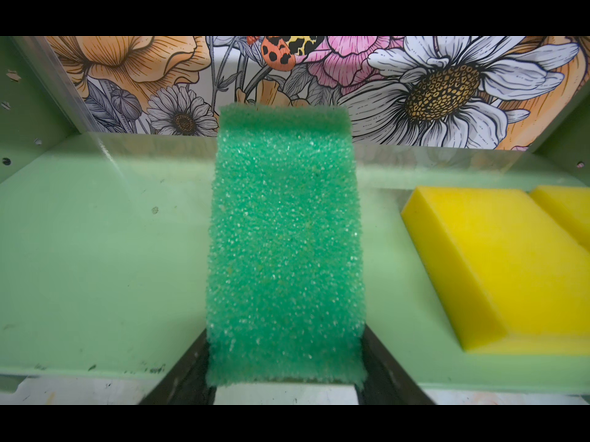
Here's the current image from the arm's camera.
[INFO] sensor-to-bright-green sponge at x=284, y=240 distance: 0.09 metres.
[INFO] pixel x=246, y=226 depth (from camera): 0.09 metres.
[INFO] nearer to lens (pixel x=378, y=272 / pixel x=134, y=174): Pixel x=378, y=272.
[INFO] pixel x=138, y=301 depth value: 0.11 metres.
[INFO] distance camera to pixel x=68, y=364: 0.09 metres.
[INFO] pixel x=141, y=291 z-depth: 0.11 metres.
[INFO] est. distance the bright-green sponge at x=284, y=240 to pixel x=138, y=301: 0.09 metres.
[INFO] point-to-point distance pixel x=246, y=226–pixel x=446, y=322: 0.11 metres.
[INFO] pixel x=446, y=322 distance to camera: 0.11 metres.
